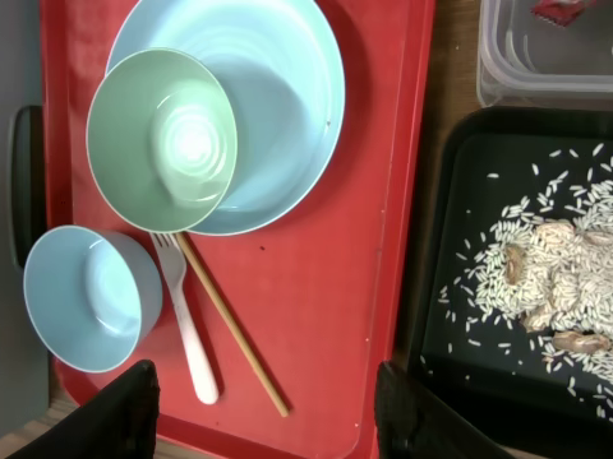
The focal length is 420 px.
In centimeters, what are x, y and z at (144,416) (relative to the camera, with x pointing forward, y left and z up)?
(8.3, 3.4, -3.9)

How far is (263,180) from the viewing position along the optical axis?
0.964ft

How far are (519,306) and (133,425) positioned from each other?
0.828ft

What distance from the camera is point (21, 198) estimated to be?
13.20 inches

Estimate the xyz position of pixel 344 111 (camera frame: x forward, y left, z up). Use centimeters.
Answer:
(27.6, -2.4, 7.8)

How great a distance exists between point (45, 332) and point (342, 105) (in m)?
0.29

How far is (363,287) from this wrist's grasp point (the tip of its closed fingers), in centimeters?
20.3

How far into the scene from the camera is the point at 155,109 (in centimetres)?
30.5

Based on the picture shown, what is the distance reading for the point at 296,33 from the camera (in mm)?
270

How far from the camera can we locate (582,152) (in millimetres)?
248

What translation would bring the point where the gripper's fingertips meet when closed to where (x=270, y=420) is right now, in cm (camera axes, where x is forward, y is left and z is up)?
(23.1, 2.0, -11.6)

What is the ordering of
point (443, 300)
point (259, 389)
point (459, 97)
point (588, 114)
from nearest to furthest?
point (588, 114) < point (459, 97) < point (443, 300) < point (259, 389)

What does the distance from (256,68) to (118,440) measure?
261 millimetres

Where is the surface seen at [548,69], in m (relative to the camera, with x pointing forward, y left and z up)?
(0.244, -0.135, 0.090)

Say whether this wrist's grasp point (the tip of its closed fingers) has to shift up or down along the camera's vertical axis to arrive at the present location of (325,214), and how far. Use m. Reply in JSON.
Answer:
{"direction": "up", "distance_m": 0.045}

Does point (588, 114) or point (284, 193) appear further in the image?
point (284, 193)

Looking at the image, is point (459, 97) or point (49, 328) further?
point (49, 328)

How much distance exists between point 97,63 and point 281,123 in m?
0.17

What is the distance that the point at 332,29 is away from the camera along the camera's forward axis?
0.27 meters

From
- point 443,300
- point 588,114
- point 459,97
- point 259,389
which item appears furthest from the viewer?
point 259,389

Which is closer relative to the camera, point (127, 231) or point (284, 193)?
point (284, 193)

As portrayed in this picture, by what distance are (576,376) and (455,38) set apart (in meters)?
0.22

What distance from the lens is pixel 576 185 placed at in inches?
9.88

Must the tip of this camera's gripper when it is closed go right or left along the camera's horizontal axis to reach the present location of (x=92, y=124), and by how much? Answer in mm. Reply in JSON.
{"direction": "left", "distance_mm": 139}

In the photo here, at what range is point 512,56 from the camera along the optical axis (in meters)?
0.24

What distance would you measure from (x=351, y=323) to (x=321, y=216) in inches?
3.10

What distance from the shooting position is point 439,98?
262 millimetres
